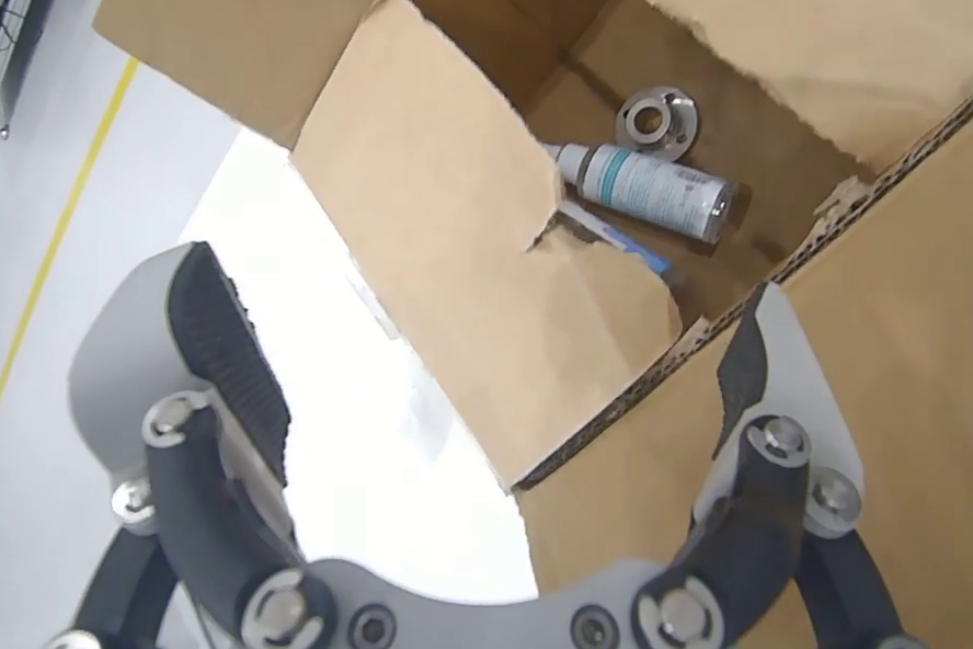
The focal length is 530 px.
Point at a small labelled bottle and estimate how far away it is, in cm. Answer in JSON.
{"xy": [665, 194], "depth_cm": 31.9}
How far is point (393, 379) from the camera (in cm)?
47.6
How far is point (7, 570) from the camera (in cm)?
263.9
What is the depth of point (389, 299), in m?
0.269
